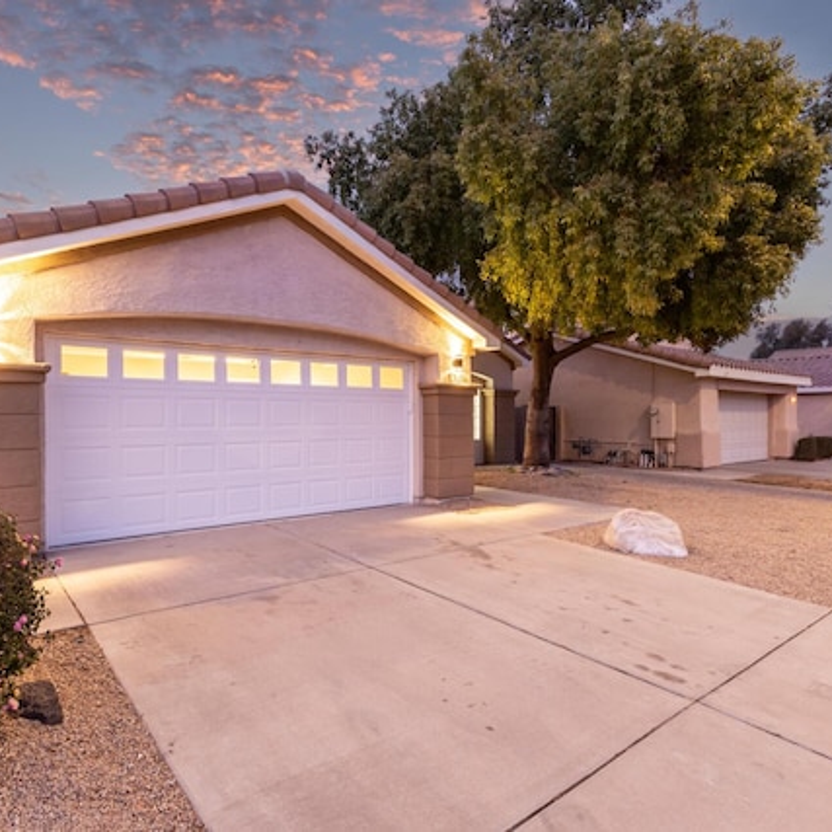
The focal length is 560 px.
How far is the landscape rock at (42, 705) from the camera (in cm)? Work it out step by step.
Opposite edges: (16, 710), (63, 710)
Actual span ≈ 24.9 cm
Span in the image = 63 - 16 = 47 px
Distance = focal length · actual span / span in the image = 560 · 24.9 / 47 = 296.7 cm
